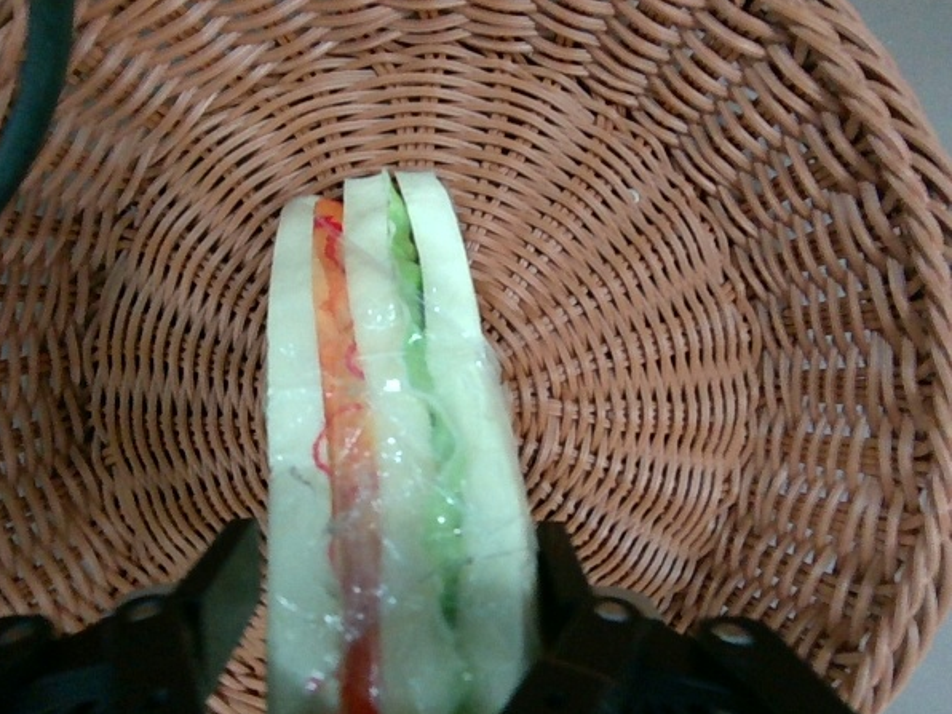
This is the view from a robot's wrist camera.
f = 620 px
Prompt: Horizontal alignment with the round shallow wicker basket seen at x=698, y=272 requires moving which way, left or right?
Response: Confirmed: right.

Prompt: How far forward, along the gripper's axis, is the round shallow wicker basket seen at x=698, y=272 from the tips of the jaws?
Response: 42 mm forward.

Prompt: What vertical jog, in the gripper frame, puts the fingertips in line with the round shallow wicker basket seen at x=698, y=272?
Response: It's 69 mm up in the gripper's frame.

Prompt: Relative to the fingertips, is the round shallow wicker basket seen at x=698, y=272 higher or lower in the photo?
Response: In the photo, the round shallow wicker basket seen at x=698, y=272 appears higher than the fingertips.

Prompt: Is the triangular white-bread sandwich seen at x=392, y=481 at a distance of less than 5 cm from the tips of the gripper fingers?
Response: yes

